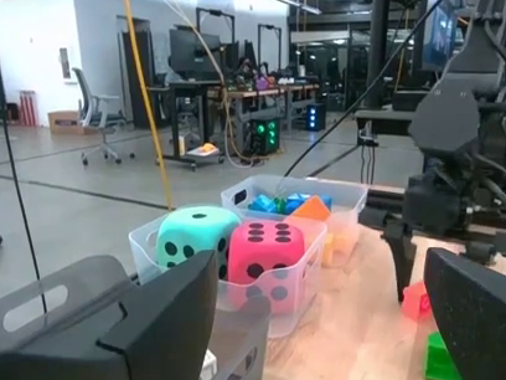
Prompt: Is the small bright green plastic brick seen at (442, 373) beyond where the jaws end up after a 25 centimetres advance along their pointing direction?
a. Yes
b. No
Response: b.

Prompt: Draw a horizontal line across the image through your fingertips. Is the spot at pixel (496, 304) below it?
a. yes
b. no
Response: a.

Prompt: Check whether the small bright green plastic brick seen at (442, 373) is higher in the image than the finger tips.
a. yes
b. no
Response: b.

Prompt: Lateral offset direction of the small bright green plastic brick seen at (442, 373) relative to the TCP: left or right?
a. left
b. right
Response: b.

